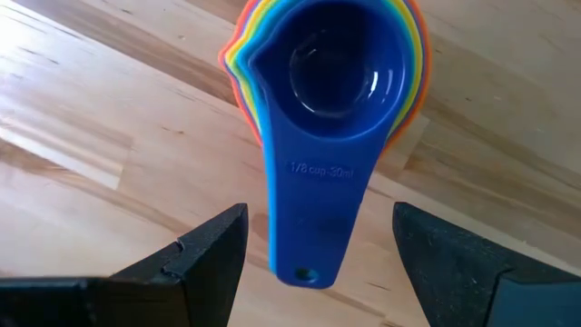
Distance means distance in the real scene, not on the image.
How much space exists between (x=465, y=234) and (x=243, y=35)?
0.334 ft

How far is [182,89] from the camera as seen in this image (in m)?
0.185

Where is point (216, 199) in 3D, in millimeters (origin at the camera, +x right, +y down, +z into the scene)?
(-54, 24, 199)

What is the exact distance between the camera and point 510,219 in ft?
0.624

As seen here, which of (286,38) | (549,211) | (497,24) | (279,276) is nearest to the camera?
(286,38)

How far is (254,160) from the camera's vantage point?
0.629ft

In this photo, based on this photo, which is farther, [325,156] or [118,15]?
[118,15]

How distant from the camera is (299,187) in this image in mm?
120

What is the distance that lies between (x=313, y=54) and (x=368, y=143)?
42 millimetres

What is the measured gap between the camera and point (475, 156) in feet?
0.601

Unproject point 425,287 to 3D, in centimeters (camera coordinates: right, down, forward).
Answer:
(3.8, 3.6, 8.6)

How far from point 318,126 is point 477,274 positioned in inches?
2.88

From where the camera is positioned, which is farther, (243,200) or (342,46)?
(243,200)

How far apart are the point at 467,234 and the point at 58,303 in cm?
8.8

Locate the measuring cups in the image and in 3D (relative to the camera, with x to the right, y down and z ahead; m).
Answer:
(327, 76), at (0.013, -0.036, 0.121)

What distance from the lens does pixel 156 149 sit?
0.194 metres

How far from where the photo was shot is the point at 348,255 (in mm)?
202

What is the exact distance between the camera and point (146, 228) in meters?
0.207
